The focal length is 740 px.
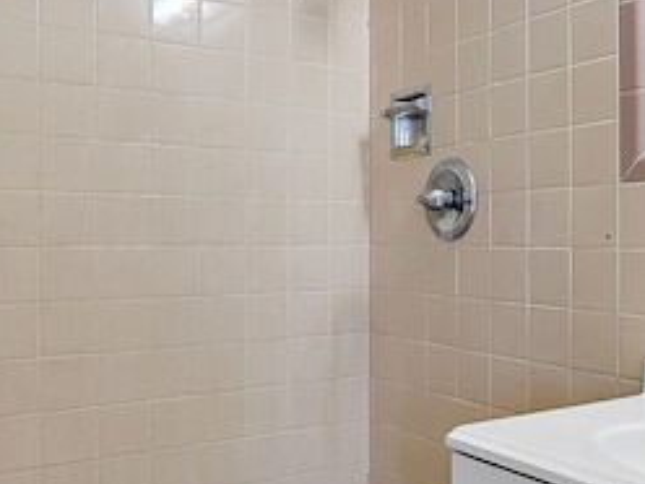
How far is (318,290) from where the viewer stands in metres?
1.92

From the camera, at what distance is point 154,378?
1.73m

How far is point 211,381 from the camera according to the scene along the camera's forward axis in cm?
179

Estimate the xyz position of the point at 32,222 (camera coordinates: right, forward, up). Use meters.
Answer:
(-0.59, 1.60, 0.04)

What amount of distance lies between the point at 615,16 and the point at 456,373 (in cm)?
84

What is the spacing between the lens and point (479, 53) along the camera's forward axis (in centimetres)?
162

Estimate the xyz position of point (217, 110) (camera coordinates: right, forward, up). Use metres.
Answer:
(-0.24, 1.79, 0.31)

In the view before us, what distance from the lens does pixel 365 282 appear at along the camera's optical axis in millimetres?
1992

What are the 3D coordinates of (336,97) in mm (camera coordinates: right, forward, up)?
(45, 1946, 378)

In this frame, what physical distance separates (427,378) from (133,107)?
0.92 meters

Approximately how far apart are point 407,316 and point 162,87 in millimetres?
797

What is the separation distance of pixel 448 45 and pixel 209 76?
57 centimetres

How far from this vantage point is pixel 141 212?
1711 mm

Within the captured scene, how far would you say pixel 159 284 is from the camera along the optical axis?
5.68ft

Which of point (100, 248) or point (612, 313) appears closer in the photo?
point (612, 313)

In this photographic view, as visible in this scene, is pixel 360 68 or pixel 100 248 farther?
pixel 360 68

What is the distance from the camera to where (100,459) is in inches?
65.8

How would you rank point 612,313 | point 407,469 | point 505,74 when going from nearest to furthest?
point 612,313
point 505,74
point 407,469

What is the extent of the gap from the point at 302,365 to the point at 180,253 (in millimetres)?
427

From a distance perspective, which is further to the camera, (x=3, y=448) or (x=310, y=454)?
(x=310, y=454)

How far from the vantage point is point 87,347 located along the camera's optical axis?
5.43 feet

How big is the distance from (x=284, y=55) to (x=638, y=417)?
48.0 inches

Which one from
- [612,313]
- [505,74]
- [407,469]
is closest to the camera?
[612,313]
